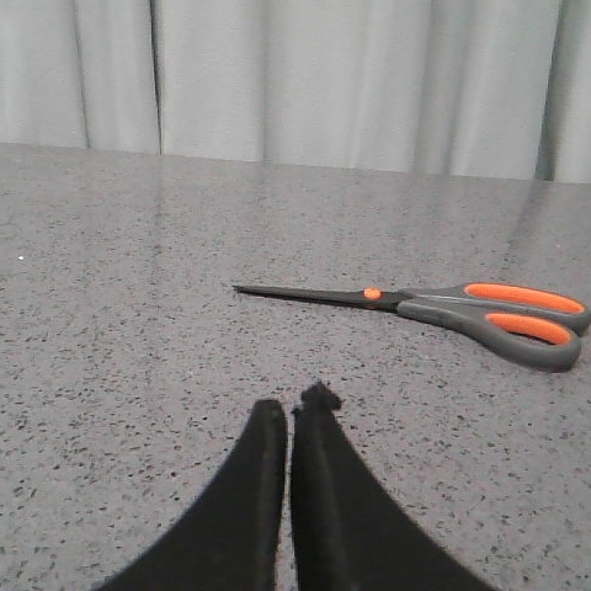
The side offset from the fingertips to the scissors at column 533, row 326 works out to 5 in right.
Relative to the camera, the scissors at column 533, row 326 sits at a depth of 13 in.
